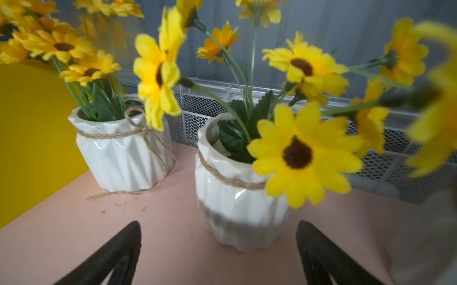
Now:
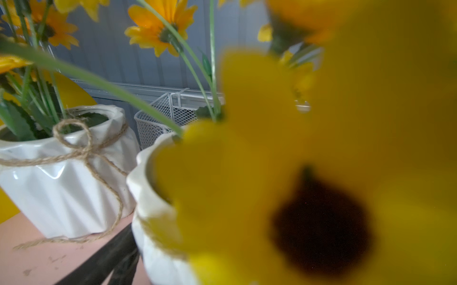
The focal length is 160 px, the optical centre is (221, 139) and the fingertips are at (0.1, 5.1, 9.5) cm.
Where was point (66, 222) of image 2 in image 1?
[127, 180]
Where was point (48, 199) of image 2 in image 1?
[118, 163]
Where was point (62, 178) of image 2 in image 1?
[128, 148]
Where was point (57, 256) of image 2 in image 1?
[121, 203]
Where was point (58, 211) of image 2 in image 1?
[123, 171]
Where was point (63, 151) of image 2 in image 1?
[130, 129]
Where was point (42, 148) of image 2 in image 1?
[118, 126]
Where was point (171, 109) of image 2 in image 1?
[181, 96]
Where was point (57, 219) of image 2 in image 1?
[121, 177]
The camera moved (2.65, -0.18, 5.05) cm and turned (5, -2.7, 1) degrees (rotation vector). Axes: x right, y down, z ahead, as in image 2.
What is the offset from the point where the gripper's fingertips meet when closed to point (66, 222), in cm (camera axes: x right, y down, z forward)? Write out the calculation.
Same point in image 1: (127, 180)
Lens distortion: small
Corrected for the turn = (127, 180) rotated by (-5, 2.7, -1) degrees = (135, 196)
Parallax in x = 135 − 66 = 69 px
Pixels from centre = 135 − 221 = -86 px
Depth = (focal length × move right − pixels from centre × move ahead) / parallax = (160 × 2.65 − (-86) × 5.05) / 69 = (424 − (-434.3)) / 69 = 858.3 / 69 = 12.4 cm
Right of the camera ≈ -12.0 cm
Down from the camera ≈ 6.0 cm
From the fingertips = (right, down, depth) − fingertips = (-12.0, 6.0, 12.4) − (0.1, 5.1, 9.5) = (-12.1, 0.9, 2.9) cm
Between the fingers? no
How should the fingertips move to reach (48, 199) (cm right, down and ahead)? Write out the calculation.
Same point in image 1: (118, 163)
Lens distortion: small
Corrected for the turn = (118, 163) rotated by (-5, 2.7, -1) degrees = (127, 178)
Parallax in x = 127 − 48 = 79 px
Pixels from centre = 127 − 221 = -94 px
Depth = (focal length × move right − pixels from centre × move ahead) / parallax = (160 × 2.65 − (-94) × 5.05) / 79 = (424 − (-474.7)) / 79 = 898.7 / 79 = 11.4 cm
Right of the camera ≈ -12.3 cm
Down from the camera ≈ 4.0 cm
From the fingertips = (right, down, depth) − fingertips = (-12.3, 4.0, 11.4) − (0.1, 5.1, 9.5) = (-12.4, -1.1, 1.9) cm
Between the fingers? no
